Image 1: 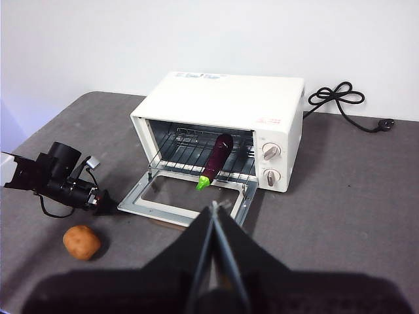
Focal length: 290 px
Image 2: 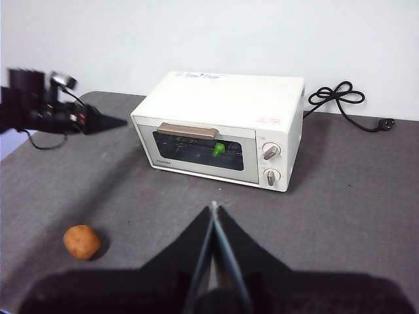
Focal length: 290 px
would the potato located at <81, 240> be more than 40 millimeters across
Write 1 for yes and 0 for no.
1
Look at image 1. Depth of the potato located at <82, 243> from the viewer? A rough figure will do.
615 millimeters
